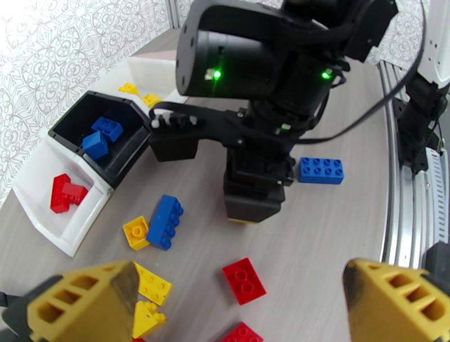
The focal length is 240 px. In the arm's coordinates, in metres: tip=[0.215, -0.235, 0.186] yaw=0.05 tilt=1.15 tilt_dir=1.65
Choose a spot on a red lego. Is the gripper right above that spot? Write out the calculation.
Red lego: at (244, 282)
Going straight down, the gripper lands at: (246, 303)
Offset right in the picture ~ -0.002 m
Offset up in the picture ~ 0.025 m
Picture right, in the arm's axes = (cos(yaw), sin(yaw)) = (cos(0.05), sin(0.05)) = (0.999, 0.050)
Picture up, in the arm's axes = (-sin(yaw), cos(yaw)) = (-0.050, 0.999)
Move = offset right * picture right + offset up * picture up = -0.002 * (0.999, 0.050) + 0.025 * (-0.050, 0.999) = (-0.003, 0.025) m
New position = tip + move = (0.215, -0.235) + (-0.003, 0.025) = (0.212, -0.210) m
Distance to move = sqrt((-0.003)**2 + 0.025**2) = 0.025 m
Lined up (within 0.02 m)? 0.025 >= 0.02, so no
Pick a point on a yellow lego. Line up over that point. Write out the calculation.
Yellow lego: at (155, 289)
Going straight down, the gripper lands at: (246, 303)
Offset right in the picture ~ -0.107 m
Offset up in the picture ~ 0.011 m
Picture right, in the arm's axes = (cos(yaw), sin(yaw)) = (cos(0.05), sin(0.05)) = (0.999, 0.050)
Picture up, in the arm's axes = (-sin(yaw), cos(yaw)) = (-0.050, 0.999)
Move = offset right * picture right + offset up * picture up = -0.107 * (0.999, 0.050) + 0.011 * (-0.050, 0.999) = (-0.107, 0.006) m
New position = tip + move = (0.215, -0.235) + (-0.107, 0.006) = (0.108, -0.229) m
Distance to move = sqrt((-0.107)**2 + 0.006**2) = 0.107 m
Already lined up (within 0.02 m)? 0.107 >= 0.02, so no
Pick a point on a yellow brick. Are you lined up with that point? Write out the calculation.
Yellow brick: at (149, 319)
Going straight down, the gripper lands at: (246, 303)
Offset right in the picture ~ -0.104 m
Offset up in the picture ~ -0.029 m
Picture right, in the arm's axes = (cos(yaw), sin(yaw)) = (cos(0.05), sin(0.05)) = (0.999, 0.050)
Picture up, in the arm's axes = (-sin(yaw), cos(yaw)) = (-0.050, 0.999)
Move = offset right * picture right + offset up * picture up = -0.104 * (0.999, 0.050) + (-0.029) * (-0.050, 0.999) = (-0.102, -0.034) m
New position = tip + move = (0.215, -0.235) + (-0.102, -0.034) = (0.113, -0.269) m
Distance to move = sqrt((-0.102)**2 + (-0.034)**2) = 0.108 m
Lined up (within 0.02 m)? 0.108 >= 0.02, so no
